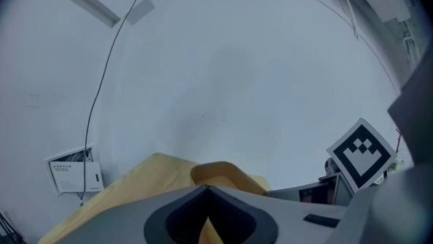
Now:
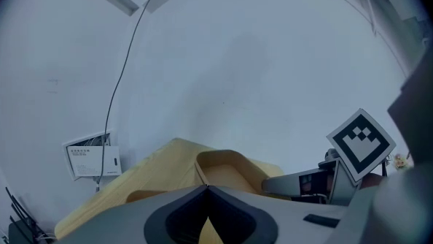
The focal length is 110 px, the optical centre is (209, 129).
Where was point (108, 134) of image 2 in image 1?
[89, 149]
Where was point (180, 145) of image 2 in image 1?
[159, 160]
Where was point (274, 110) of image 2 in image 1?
[254, 121]
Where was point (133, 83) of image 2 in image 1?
[113, 97]
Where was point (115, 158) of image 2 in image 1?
[96, 174]
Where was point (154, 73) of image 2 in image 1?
[132, 86]
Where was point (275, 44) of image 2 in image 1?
[254, 52]
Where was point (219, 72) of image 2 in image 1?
[197, 84]
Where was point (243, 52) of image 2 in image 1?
[221, 63]
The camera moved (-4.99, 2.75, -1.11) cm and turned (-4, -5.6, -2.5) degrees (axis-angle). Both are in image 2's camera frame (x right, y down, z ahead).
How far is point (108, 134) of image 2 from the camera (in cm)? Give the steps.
In image 1: (89, 149)
Lens distortion: too large to triangulate
Depth by eye ≈ 56.8 cm
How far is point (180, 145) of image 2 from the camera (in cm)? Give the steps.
In image 1: (159, 160)
Lens distortion: small
Corrected for the turn = (159, 160) rotated by (4, 5.6, 2.5) degrees = (171, 149)
Shift in x = 171 − 180 = -9 px, too small to triangulate
Depth by eye ≈ 53.3 cm
